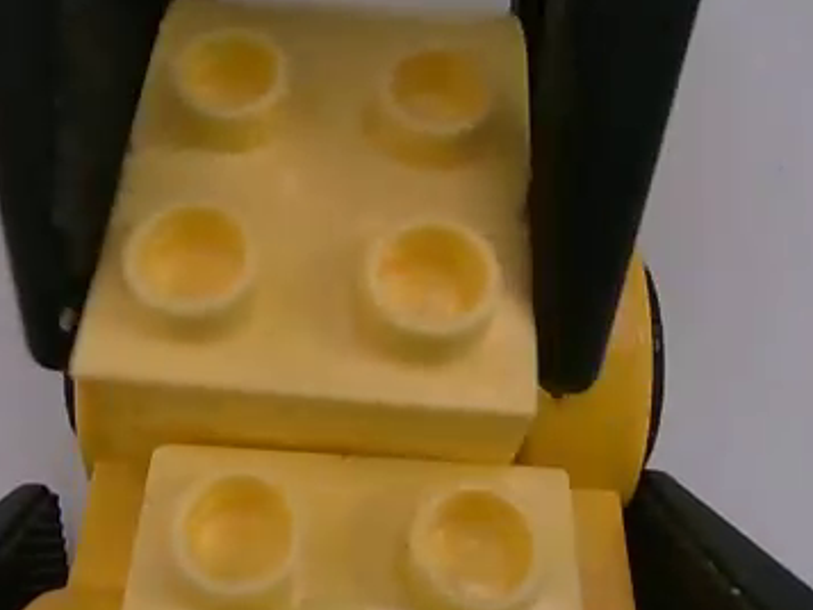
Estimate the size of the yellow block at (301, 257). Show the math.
True size ≈ 3.6 cm
Edge pixels: (299, 8), (304, 448)
Size in the image = sqrt((304 - 299)^2 + (448 - 8)^2) = 440 px
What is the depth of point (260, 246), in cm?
6.7
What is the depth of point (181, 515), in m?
0.061
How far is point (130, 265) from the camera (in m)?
0.065
